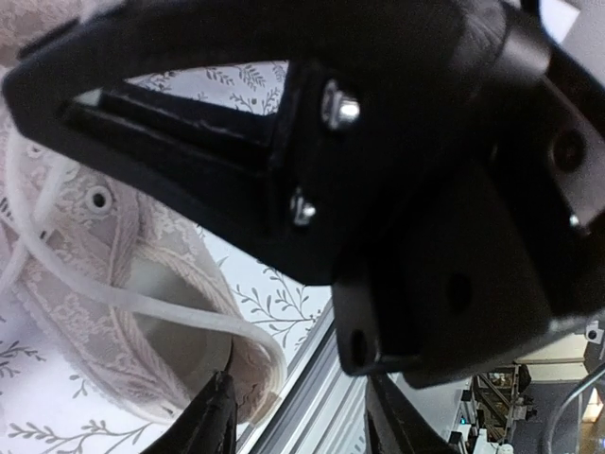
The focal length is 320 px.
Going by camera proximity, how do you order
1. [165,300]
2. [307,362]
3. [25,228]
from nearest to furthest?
[25,228], [165,300], [307,362]

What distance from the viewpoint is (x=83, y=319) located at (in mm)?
82

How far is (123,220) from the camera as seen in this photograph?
91mm

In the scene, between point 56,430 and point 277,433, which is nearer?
point 56,430

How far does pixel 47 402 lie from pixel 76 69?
0.16m

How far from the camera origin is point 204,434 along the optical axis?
63 millimetres

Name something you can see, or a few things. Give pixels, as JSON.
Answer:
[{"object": "free lace strand", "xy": [143, 305]}]

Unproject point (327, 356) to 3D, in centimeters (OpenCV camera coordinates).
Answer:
(2.5, 11.8, 26.7)

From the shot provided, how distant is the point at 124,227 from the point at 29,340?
9.2cm

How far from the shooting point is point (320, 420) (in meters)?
0.25

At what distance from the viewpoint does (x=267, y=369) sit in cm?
10.9

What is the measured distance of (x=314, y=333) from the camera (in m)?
0.26

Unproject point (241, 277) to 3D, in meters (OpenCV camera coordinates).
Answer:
(-0.039, 0.037, 0.211)

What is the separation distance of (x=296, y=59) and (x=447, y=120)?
20 mm

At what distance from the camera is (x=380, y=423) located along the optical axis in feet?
0.25

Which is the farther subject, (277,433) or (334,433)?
(334,433)

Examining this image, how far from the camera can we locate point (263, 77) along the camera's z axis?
0.25 m

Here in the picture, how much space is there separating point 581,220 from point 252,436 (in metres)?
0.23
